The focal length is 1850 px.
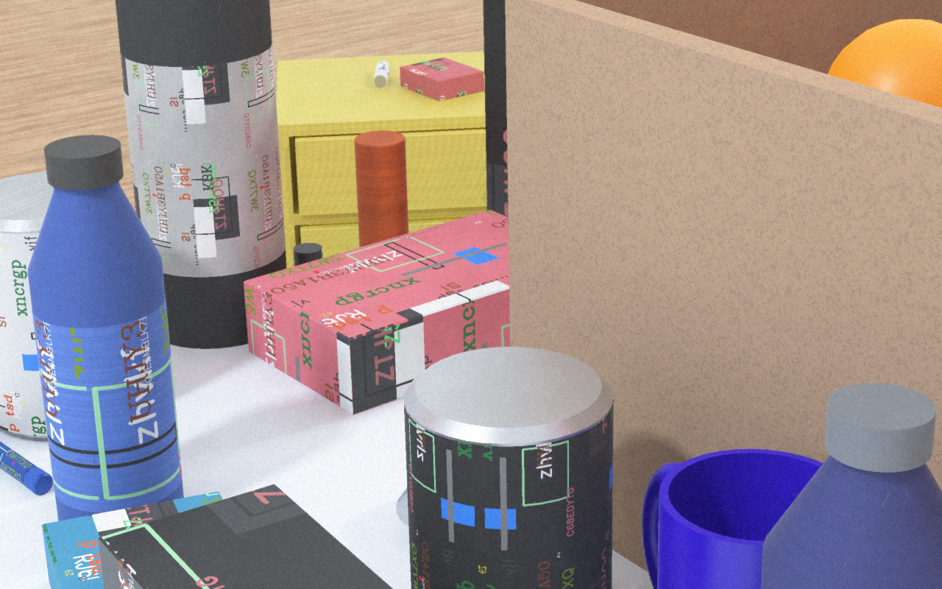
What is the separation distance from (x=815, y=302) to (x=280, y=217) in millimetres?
401

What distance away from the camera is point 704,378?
2.242 feet

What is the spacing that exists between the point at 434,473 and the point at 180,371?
32.3 centimetres

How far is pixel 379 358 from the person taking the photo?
87.8cm

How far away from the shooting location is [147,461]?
2.511 ft

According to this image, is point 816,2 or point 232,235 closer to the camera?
point 816,2

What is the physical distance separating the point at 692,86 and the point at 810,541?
0.630 ft

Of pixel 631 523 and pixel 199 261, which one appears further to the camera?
pixel 199 261

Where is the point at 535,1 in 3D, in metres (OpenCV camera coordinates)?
(0.025, -0.113, 0.712)

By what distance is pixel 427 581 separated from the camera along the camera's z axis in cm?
65.8

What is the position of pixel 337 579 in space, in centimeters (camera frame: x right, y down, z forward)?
(-4.3, 9.1, 59.2)

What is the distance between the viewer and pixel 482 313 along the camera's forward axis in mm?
911

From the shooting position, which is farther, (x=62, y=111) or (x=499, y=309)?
(x=62, y=111)

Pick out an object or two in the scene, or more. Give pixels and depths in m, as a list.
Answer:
- bottle (102,339): 0.737 m
- cylinder (381,185): 1.018 m

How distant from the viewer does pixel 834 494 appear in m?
0.520

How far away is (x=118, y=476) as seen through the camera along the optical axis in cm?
76.1

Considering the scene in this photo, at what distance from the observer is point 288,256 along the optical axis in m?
2.276

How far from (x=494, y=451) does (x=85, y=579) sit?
0.178 m
